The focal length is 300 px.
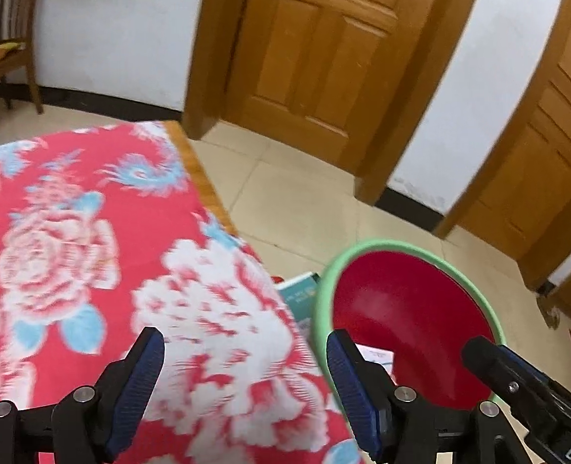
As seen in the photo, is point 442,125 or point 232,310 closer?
point 232,310

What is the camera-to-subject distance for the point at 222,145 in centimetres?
140.1

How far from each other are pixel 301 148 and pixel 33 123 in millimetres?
1495

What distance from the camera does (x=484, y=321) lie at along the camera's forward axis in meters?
0.317

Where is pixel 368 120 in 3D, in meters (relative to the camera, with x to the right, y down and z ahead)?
(0.410, -0.539, 1.379)

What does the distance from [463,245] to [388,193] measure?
571 millimetres

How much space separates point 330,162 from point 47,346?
154.4cm

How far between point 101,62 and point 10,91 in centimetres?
85.5

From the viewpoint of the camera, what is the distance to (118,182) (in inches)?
10.61

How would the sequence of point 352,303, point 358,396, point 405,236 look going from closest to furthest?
1. point 358,396
2. point 352,303
3. point 405,236

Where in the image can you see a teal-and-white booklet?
(300, 294)

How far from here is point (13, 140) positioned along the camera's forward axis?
103.4 centimetres

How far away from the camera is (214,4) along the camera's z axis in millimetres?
947

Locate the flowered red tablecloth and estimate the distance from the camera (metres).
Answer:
[48,272], 0.180 metres

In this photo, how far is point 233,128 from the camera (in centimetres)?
154.4

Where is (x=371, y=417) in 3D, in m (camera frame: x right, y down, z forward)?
(0.025, 0.049, 0.069)

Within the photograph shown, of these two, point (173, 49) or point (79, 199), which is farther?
point (173, 49)

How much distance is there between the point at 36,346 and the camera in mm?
140

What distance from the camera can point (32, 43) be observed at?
0.934 metres
